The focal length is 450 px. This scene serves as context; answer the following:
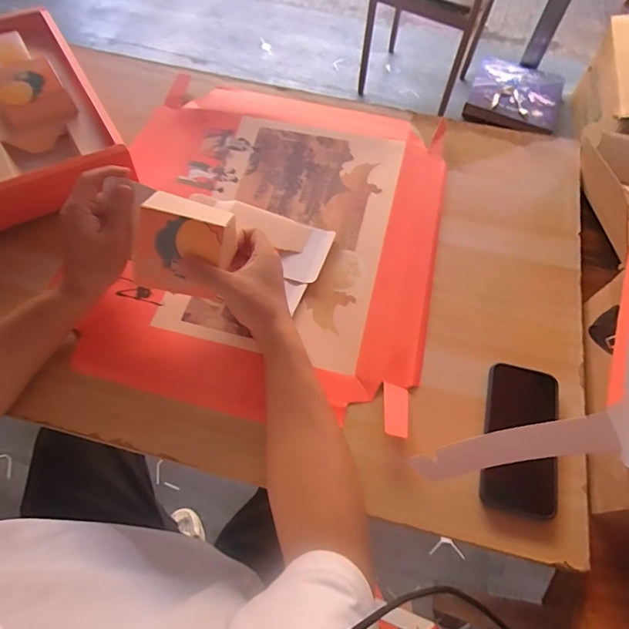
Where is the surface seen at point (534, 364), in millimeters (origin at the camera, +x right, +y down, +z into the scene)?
(263, 60, 532)

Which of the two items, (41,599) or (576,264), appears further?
(576,264)

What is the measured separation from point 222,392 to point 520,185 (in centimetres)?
51.6

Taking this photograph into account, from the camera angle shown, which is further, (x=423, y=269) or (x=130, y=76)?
(x=130, y=76)

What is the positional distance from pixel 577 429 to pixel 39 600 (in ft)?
1.41

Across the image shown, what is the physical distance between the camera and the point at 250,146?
0.66 m

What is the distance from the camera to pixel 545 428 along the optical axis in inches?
14.14

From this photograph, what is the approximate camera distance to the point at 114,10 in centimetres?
191.5

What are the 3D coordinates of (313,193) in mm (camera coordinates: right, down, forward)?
(-2, -171, 633)

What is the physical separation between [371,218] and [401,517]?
0.37 meters

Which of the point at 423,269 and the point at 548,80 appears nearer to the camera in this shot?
the point at 423,269

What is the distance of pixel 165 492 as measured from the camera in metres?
1.15

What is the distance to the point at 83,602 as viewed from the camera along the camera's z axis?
35.6 cm

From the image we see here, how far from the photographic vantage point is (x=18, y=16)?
0.67 m

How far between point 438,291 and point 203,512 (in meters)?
0.89

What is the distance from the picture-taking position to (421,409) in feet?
1.65

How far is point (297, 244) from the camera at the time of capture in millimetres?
592

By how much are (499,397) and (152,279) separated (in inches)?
15.98

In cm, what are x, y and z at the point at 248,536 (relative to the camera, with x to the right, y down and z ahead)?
(-9.1, 30.7, 61.5)

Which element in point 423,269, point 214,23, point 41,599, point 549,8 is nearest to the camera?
point 41,599

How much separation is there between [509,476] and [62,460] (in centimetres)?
62.9

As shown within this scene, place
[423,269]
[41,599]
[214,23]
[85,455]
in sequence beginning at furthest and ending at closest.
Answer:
[214,23]
[85,455]
[423,269]
[41,599]

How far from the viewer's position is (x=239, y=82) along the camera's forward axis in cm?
73.8
